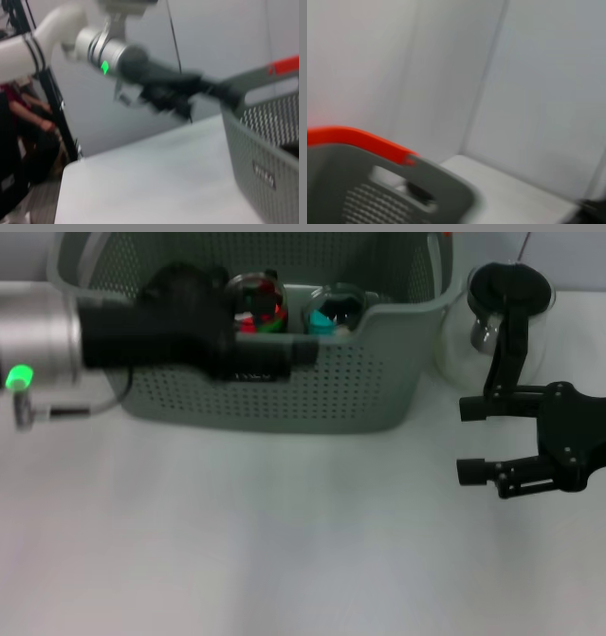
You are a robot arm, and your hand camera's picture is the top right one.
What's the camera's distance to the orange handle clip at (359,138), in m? 0.411m
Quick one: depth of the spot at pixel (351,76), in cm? 42.8cm
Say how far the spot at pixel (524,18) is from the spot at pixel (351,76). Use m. 0.550m
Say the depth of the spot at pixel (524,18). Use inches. 31.4in
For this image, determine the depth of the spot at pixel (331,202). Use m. 0.425m
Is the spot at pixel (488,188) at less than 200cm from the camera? yep
